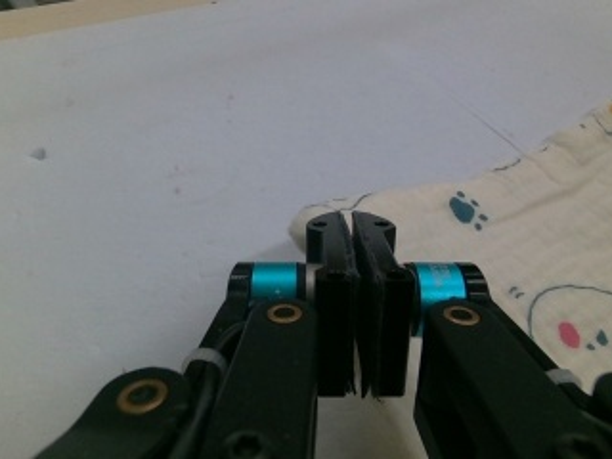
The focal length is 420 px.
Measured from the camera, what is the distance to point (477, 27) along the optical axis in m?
0.27

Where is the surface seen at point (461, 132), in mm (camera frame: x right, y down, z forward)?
(76, -47, 202)

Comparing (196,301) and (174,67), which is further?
(174,67)

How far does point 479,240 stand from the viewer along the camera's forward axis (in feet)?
0.53

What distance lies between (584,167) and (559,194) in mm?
28

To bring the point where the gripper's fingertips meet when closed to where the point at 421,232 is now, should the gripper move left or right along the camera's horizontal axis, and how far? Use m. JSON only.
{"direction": "right", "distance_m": 0.035}

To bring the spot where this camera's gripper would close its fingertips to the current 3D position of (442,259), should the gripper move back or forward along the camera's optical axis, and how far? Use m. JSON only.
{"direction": "forward", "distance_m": 0.041}

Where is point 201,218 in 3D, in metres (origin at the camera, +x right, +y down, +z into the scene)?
(-0.039, -0.004, 0.154)

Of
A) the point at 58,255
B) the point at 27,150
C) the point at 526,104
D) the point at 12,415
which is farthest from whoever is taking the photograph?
the point at 526,104

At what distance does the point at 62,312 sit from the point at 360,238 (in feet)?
0.32

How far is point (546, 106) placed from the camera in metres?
0.23

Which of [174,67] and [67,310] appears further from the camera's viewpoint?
[174,67]

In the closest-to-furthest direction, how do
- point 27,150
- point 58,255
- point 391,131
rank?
1. point 58,255
2. point 27,150
3. point 391,131

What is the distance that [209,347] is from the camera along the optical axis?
7.1cm

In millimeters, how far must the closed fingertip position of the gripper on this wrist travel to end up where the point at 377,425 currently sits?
49

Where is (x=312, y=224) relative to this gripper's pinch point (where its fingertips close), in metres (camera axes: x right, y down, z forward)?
(-0.008, -0.009, -0.013)

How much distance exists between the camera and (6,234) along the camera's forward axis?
14.2 cm

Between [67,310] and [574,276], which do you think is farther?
[574,276]

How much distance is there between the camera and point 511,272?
154 millimetres

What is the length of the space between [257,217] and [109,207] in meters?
0.05

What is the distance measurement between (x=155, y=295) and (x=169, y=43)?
155 mm

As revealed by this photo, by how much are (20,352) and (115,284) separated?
32 mm

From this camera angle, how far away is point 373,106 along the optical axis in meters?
0.21

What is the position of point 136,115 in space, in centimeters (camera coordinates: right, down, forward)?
(-7.6, -5.1, 18.6)

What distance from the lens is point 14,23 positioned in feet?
0.73

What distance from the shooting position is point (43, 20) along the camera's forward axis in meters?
0.23

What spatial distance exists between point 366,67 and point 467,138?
70 millimetres
